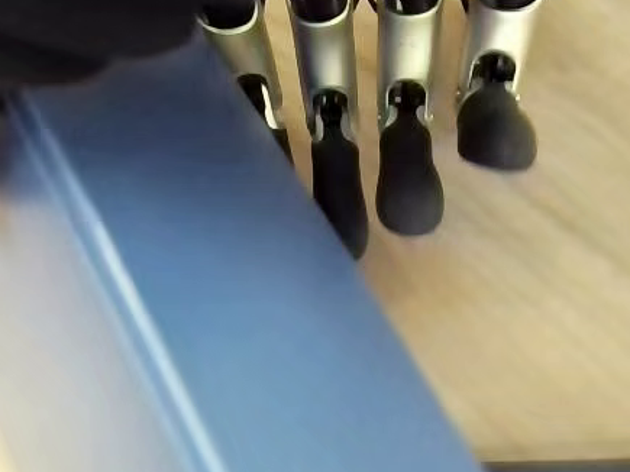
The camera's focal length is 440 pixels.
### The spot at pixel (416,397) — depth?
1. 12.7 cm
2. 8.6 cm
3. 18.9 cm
2.

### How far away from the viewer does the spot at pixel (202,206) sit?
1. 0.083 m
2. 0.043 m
1.

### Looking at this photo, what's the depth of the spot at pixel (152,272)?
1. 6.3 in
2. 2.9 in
2.

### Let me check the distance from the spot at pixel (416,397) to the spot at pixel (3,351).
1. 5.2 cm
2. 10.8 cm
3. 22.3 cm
2.

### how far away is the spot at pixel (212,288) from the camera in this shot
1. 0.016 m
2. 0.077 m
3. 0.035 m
2.

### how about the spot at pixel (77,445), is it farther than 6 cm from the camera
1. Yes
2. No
1.

